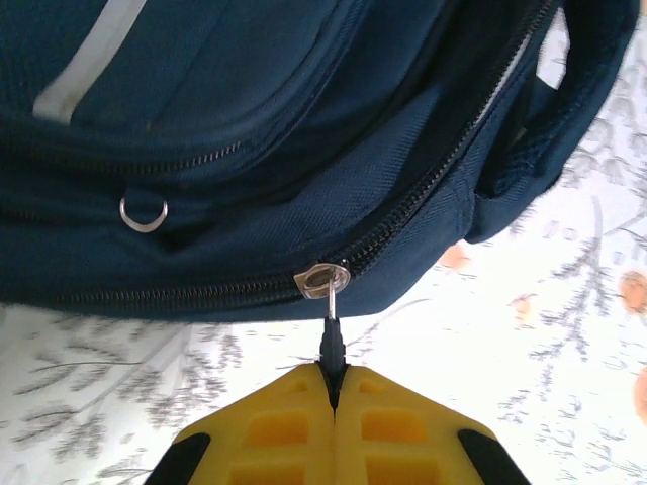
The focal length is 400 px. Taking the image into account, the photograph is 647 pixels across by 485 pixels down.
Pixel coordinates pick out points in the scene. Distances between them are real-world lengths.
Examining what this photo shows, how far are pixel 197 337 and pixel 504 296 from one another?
151 mm

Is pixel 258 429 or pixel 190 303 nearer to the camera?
pixel 258 429

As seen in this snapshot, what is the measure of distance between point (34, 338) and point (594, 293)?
0.270 metres

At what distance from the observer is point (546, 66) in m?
0.215

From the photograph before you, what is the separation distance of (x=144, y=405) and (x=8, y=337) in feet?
0.211

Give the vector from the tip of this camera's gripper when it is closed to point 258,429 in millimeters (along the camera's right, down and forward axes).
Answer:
(-14, -1, -23)

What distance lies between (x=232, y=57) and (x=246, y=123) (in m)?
0.025

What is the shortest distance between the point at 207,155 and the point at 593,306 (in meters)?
0.204

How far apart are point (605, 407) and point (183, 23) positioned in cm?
26.0

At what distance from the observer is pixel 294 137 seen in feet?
0.525

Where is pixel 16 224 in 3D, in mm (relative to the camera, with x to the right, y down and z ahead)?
(-105, -6, 132)

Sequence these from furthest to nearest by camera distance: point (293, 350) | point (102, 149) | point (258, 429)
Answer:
point (293, 350)
point (102, 149)
point (258, 429)

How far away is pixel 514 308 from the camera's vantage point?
198mm

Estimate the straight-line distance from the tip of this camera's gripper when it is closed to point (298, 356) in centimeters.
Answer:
9.2

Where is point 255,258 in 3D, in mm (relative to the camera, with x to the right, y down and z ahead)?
(-27, 6, 146)

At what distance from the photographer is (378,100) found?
16.5 centimetres

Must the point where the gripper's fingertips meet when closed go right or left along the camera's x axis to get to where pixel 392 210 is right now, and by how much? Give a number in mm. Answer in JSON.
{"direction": "right", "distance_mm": 20}

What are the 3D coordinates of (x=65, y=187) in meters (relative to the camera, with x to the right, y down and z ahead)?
(-0.092, -0.020, 0.137)

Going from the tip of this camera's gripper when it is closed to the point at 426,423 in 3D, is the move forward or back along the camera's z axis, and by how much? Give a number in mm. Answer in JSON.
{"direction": "back", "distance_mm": 28}

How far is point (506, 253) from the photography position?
20.1 cm

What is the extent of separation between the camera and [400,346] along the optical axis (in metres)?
0.189

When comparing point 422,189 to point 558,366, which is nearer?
point 422,189

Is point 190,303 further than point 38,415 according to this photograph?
No

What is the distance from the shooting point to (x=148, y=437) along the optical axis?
6.71 inches

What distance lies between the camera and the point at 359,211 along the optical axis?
137 mm

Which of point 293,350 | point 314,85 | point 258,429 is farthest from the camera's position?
point 293,350

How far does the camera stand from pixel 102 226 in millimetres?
138
